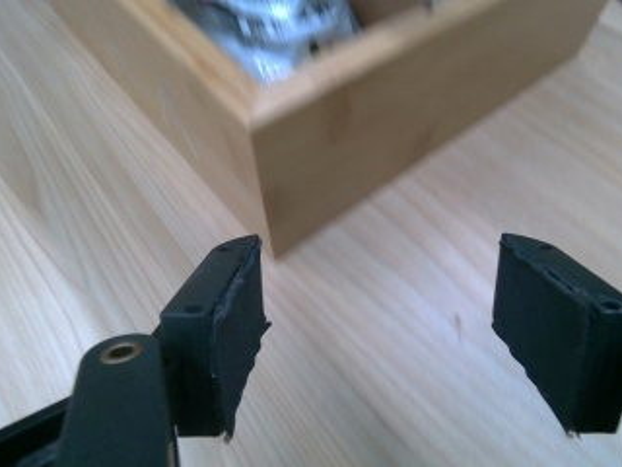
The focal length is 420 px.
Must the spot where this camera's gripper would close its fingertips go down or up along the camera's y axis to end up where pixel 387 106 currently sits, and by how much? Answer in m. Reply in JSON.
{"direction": "up", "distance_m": 0.053}

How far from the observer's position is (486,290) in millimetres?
166

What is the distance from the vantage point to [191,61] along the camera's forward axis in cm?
12.8

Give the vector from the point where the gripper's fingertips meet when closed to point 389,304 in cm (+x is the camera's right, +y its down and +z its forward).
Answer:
(1.3, 2.1, 5.2)

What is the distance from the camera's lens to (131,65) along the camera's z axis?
7.38 inches

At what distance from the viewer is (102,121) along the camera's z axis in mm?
220

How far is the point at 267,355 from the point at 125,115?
146mm

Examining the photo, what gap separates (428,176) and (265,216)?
8.9 cm

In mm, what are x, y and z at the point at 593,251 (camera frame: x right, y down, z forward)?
(123, 8, 174)

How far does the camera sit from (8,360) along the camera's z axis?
0.514ft

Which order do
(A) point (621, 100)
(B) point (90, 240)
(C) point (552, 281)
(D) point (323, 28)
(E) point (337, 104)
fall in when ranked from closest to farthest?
(C) point (552, 281), (E) point (337, 104), (D) point (323, 28), (B) point (90, 240), (A) point (621, 100)

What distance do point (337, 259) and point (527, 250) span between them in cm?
9.8

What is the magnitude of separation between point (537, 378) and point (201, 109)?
0.122 metres

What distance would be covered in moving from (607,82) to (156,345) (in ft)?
0.910

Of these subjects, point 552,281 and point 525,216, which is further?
point 525,216

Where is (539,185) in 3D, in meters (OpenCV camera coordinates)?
(0.109, -0.023, 0.193)

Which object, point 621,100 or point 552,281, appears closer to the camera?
point 552,281

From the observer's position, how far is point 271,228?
15.7 centimetres

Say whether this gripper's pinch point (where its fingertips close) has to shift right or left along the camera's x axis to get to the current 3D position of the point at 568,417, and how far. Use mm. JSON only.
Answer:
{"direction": "right", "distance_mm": 26}

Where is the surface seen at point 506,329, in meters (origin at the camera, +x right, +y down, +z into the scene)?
(0.042, 0.021, 0.088)

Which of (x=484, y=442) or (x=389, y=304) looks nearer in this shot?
(x=484, y=442)

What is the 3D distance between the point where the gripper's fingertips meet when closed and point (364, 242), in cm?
6.8

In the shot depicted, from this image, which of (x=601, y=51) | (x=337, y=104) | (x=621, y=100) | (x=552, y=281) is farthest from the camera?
(x=601, y=51)

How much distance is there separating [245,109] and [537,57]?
174mm

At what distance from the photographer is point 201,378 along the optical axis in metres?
0.068

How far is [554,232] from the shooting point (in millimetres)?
179

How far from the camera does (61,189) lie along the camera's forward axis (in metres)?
0.197
